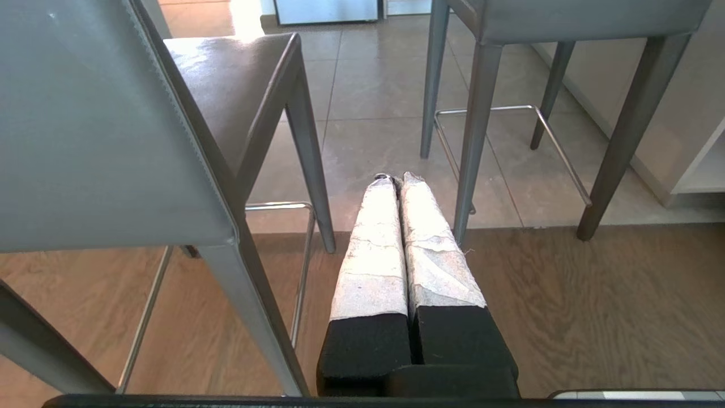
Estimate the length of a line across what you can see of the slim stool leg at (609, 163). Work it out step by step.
Physical size: about 51.5 cm
Edges: (576, 234), (670, 36)
Size in pixels = sqrt((670 - 576)^2 + (234 - 36)^2) = 219 px
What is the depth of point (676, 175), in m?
0.93
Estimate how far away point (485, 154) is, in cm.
128.6
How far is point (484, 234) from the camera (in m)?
1.03
